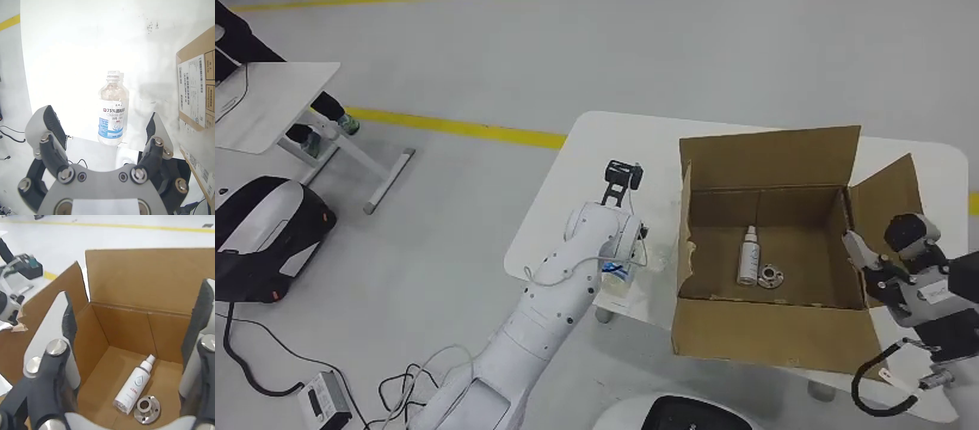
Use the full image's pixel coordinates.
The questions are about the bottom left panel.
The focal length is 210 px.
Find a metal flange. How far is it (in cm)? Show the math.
Location: (145, 409)
Edges: (137, 420), (157, 400)
Size in the image = sqrt((157 - 137)^2 + (420 - 400)^2) = 28 px
Actual size: about 5.5 cm
Depth = focal length * actual size / size in the image = 210 * 5.5 / 28 = 41.2 cm
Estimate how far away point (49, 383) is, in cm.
7.4
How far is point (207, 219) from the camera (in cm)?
266.4
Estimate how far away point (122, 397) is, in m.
0.416
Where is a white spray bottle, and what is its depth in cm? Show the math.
Location: (134, 384)
Edges: (119, 409), (154, 356)
Size in the image = sqrt((154 - 119)^2 + (409 - 356)^2) = 64 px
Actual size: about 13.7 cm
Depth = focal length * actual size / size in the image = 210 * 13.7 / 64 = 45.0 cm
